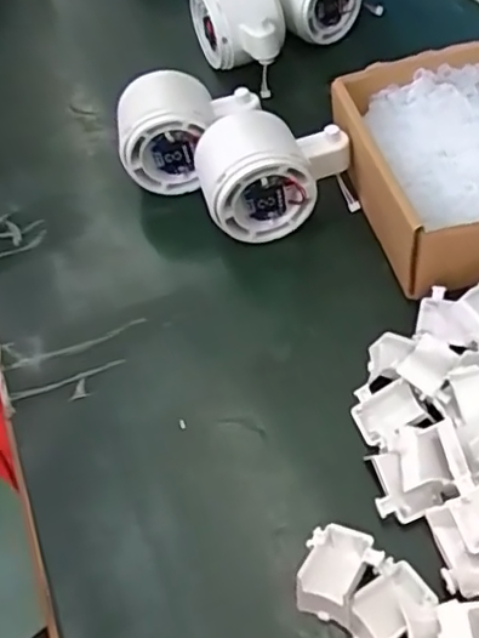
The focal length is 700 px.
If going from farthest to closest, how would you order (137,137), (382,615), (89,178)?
(89,178), (137,137), (382,615)

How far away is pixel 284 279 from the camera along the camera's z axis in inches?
15.06

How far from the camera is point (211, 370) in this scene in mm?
347

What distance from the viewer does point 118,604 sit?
0.938 feet

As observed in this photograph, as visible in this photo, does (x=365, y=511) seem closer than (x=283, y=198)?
Yes

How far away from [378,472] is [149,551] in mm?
99

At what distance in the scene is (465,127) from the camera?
14.40 inches

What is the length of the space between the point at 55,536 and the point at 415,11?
0.457 metres

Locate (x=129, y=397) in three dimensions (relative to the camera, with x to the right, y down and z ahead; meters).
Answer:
(-0.051, 0.036, 0.340)

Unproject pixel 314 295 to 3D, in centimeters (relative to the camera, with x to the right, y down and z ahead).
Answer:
(4.0, -1.3, 37.2)

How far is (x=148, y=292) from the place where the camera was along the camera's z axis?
0.378 metres

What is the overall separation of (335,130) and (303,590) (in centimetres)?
23.2

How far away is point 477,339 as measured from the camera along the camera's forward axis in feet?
1.038

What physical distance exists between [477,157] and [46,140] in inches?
10.83

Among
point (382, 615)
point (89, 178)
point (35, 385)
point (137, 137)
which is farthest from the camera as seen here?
point (89, 178)

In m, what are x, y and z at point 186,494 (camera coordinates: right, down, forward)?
(-0.022, 0.074, 0.312)

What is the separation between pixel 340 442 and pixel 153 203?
190mm

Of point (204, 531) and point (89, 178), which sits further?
point (89, 178)

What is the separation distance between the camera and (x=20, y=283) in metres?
0.385

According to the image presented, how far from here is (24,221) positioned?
1.370 feet

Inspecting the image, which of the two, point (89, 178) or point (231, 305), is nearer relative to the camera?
point (231, 305)

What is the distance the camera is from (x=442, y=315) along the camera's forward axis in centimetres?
33.7

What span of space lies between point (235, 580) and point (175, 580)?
0.024 meters
